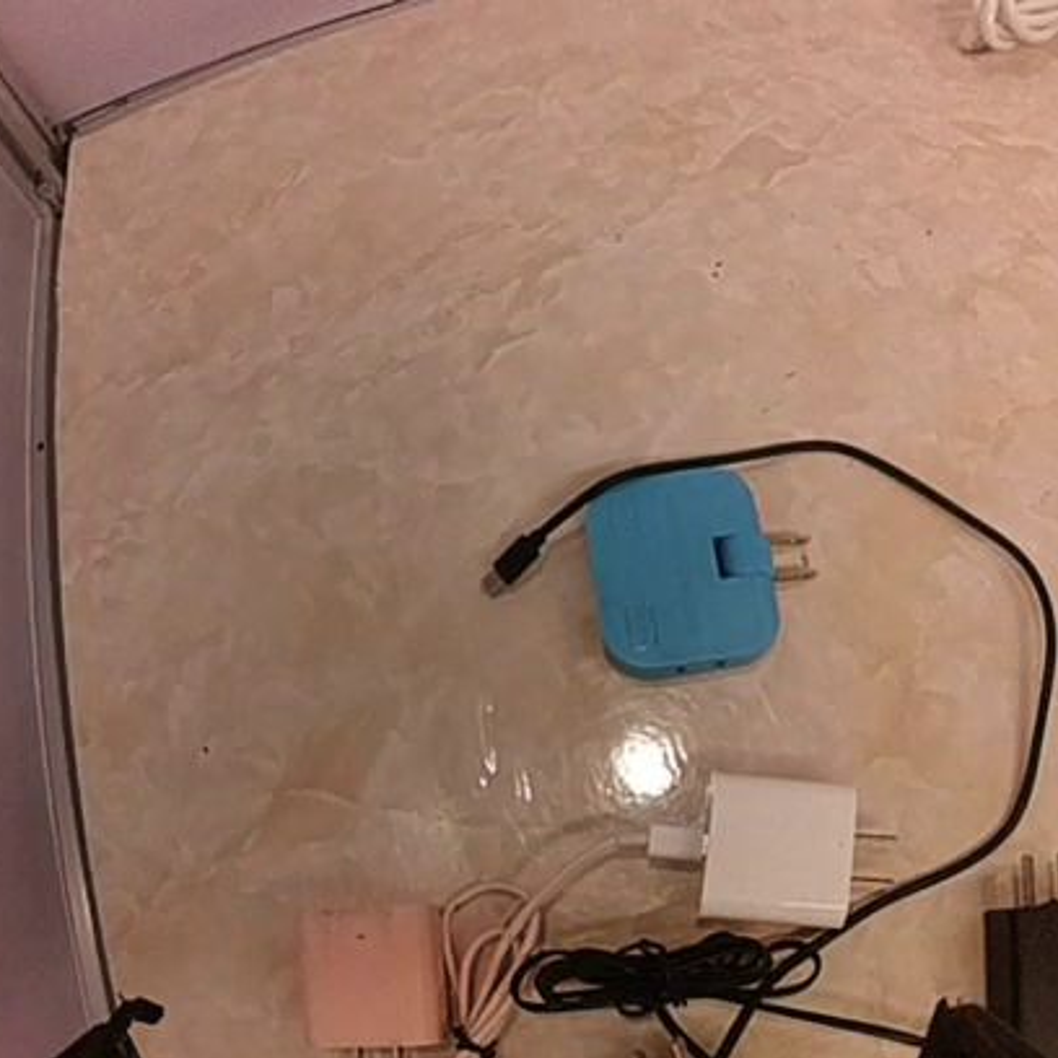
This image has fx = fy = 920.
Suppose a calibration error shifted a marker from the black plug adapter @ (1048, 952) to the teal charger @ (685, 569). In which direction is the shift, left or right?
left
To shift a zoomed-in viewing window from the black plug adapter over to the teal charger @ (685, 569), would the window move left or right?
left
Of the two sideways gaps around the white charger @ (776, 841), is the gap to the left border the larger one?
yes
